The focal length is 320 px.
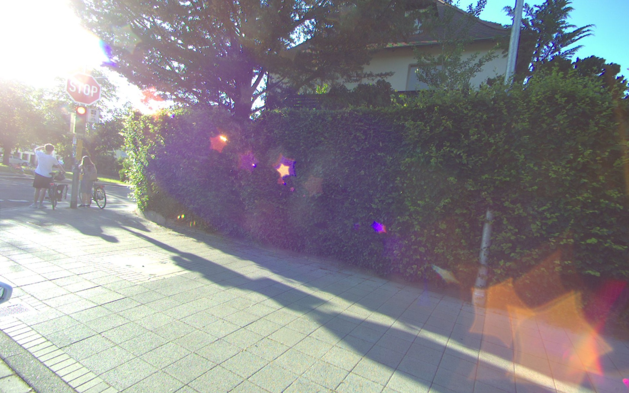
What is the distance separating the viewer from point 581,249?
4.21 meters

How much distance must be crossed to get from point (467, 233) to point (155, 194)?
25.1 feet

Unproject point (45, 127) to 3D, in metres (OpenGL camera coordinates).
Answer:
(-24.51, 6.75, -29.28)

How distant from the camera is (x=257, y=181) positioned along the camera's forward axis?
265 inches

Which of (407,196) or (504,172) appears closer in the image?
(504,172)

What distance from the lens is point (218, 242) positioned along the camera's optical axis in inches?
284

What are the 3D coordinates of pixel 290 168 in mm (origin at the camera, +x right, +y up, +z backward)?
(-496, 692, -6340)

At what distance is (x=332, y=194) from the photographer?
6001 mm

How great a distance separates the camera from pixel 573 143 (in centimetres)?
418

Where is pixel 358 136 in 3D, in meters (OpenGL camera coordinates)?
(0.75, 1.16, -5.65)

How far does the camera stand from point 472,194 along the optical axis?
480 cm

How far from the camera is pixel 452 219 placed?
5.01m

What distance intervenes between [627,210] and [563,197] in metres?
0.65

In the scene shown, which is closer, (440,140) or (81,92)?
(440,140)

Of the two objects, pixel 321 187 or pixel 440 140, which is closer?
pixel 440 140

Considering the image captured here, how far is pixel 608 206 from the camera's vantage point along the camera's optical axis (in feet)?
13.1

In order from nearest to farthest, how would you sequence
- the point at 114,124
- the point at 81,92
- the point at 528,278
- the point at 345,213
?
the point at 528,278
the point at 345,213
the point at 81,92
the point at 114,124

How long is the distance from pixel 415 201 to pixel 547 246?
72.6 inches

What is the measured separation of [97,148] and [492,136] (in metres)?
40.1

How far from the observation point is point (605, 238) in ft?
13.5

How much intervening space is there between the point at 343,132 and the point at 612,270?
13.6ft

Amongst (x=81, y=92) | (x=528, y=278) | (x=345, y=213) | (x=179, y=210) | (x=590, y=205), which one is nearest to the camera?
(x=590, y=205)

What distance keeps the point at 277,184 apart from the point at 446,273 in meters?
3.48
